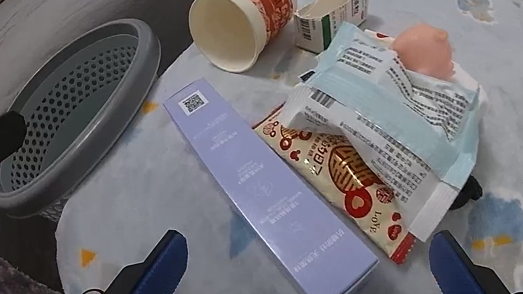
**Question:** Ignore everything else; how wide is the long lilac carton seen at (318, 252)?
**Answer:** 1.2 inches

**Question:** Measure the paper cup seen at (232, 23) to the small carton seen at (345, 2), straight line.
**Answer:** 3.9 inches

